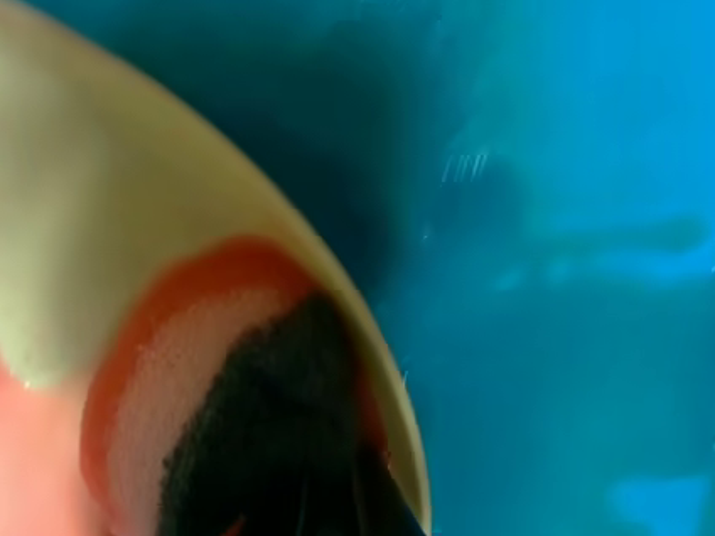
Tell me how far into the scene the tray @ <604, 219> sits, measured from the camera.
9.7 centimeters.
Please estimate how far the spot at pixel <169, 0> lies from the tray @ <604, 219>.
7.8 centimeters.
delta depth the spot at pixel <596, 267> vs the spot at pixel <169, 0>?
2.3 centimeters.
